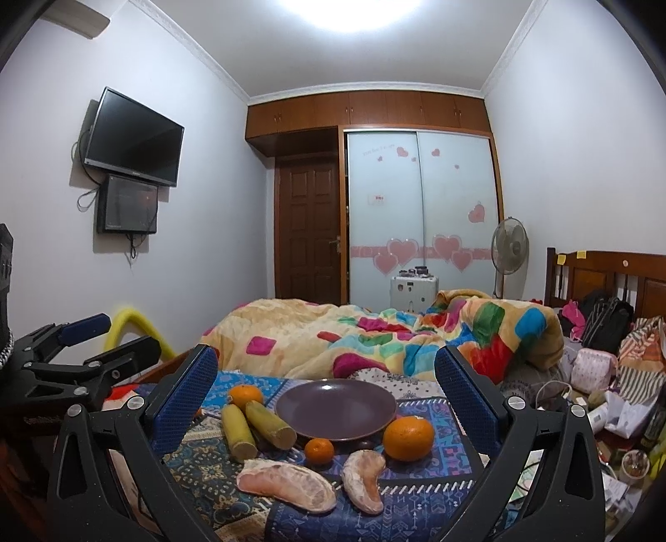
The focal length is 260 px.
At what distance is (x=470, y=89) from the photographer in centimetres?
182.9

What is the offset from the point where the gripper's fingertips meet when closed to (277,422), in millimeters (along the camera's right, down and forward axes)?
(-63, 152, 164)

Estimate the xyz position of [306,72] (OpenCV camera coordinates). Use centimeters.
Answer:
(-18.0, -194.4, 189.2)

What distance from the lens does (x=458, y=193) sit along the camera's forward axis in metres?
2.059

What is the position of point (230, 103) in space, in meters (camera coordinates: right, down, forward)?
(-0.936, -1.706, 1.994)

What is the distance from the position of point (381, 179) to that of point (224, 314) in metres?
1.875

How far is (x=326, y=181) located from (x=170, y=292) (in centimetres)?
214.1

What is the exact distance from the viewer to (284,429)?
280 millimetres

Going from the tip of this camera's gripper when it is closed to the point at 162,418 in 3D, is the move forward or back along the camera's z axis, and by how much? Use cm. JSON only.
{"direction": "back", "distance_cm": 6.5}

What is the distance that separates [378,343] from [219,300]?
5.534 ft

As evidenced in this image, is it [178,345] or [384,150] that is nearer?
[178,345]

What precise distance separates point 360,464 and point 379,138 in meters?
2.521

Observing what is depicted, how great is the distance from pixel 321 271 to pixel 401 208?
3.970 ft

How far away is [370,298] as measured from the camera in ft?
7.613

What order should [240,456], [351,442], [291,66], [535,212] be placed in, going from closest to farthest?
[240,456] < [351,442] < [535,212] < [291,66]

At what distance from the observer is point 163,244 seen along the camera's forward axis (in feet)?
4.683

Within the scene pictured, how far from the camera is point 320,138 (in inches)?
97.61

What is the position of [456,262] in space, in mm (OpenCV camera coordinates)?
(1184, -128, 2111)

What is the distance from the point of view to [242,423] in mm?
306

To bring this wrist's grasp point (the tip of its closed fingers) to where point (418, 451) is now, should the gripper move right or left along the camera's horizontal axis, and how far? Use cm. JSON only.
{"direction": "right", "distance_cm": 10.9}

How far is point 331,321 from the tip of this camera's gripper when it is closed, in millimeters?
980

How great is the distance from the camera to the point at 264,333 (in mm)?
870

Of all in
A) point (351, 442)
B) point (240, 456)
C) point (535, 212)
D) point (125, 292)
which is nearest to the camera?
point (240, 456)

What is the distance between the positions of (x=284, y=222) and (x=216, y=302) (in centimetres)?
139.1

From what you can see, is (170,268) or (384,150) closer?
(170,268)

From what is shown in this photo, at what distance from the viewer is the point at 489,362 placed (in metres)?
0.601
